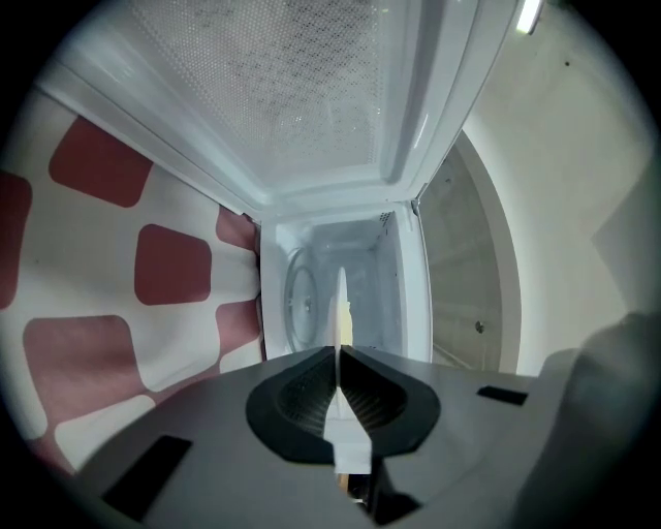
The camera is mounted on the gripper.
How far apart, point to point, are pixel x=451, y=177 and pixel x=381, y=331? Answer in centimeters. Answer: 387.5
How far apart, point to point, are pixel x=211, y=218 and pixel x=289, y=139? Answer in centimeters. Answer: 13.0
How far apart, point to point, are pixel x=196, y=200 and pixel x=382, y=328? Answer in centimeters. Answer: 47.9
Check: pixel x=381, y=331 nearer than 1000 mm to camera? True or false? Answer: True.
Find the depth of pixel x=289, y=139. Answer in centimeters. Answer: 10.5
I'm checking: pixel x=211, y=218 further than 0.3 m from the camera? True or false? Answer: False.
